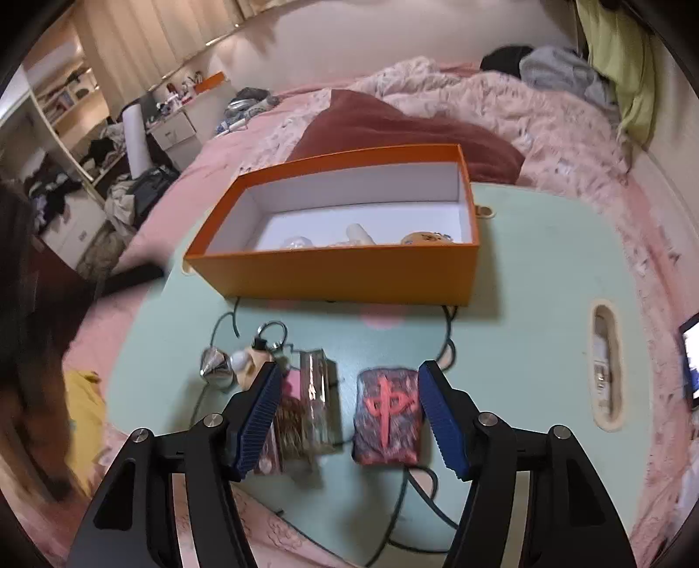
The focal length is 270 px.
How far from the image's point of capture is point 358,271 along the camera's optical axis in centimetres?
18.1

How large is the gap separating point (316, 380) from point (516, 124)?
75.2 centimetres

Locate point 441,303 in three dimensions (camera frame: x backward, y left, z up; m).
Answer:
(-0.194, -0.069, -0.005)

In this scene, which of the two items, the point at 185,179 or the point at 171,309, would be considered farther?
the point at 185,179

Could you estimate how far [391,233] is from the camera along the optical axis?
0.246 m

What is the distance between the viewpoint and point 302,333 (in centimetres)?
21.5

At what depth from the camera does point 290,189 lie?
27.7 centimetres

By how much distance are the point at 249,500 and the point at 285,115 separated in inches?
52.17

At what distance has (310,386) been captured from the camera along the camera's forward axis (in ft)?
0.562

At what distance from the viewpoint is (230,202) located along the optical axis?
26.7 cm

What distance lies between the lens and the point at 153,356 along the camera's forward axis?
0.251 metres

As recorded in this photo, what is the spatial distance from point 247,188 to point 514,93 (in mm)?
813

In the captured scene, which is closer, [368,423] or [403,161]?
[368,423]

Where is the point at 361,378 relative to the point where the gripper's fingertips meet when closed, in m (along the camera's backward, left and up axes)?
(-0.027, -0.006, -0.013)

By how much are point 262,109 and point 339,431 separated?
151.2cm

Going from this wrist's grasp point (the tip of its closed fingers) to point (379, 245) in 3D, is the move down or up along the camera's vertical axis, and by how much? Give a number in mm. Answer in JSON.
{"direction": "up", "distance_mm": 66}

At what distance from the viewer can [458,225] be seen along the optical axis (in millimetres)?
231

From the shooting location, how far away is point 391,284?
18.8 cm

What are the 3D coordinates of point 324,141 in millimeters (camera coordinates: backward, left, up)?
(-331, 35, 217)

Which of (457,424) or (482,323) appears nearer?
(457,424)

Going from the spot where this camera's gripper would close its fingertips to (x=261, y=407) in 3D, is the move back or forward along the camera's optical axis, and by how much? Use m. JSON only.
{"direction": "back", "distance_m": 0.042}

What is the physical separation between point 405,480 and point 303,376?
3.84 inches

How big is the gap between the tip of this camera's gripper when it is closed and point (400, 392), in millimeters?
35

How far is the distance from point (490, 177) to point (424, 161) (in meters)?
0.105

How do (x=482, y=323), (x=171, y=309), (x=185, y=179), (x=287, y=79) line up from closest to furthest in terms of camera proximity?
(x=482, y=323)
(x=171, y=309)
(x=185, y=179)
(x=287, y=79)

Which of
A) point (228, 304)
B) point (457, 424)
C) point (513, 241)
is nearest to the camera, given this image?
point (457, 424)

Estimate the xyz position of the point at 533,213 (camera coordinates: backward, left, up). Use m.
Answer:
(-0.217, -0.187, 0.085)
